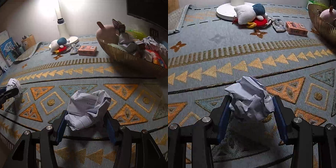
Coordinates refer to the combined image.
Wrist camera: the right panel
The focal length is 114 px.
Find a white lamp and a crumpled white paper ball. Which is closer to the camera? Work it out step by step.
White lamp: at (238, 0), depth ≈ 34.3 cm
Crumpled white paper ball: at (250, 99), depth ≈ 9.9 cm
Compare the depths: 9.9 < 34.3
Closer: crumpled white paper ball
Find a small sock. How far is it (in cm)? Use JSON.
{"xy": [278, 25], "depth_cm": 29.2}
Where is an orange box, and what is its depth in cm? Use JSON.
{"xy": [296, 28], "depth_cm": 27.4}
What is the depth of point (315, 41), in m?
0.279
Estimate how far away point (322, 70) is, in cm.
20.8
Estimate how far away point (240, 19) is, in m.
0.267
